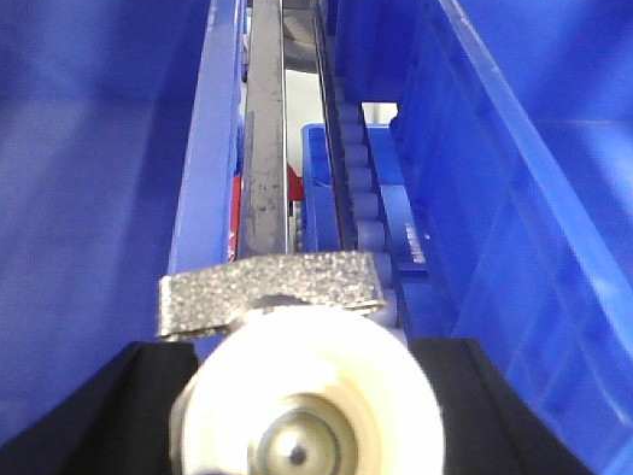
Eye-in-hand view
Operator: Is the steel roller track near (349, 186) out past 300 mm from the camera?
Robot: Yes.
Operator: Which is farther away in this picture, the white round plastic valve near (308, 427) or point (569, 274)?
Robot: Point (569, 274).
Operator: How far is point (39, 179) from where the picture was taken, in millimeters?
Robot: 472 mm.
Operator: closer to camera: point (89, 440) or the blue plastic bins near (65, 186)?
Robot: Point (89, 440).
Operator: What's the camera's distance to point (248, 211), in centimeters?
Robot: 38.9 cm.
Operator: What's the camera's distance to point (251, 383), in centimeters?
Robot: 8.7 cm.
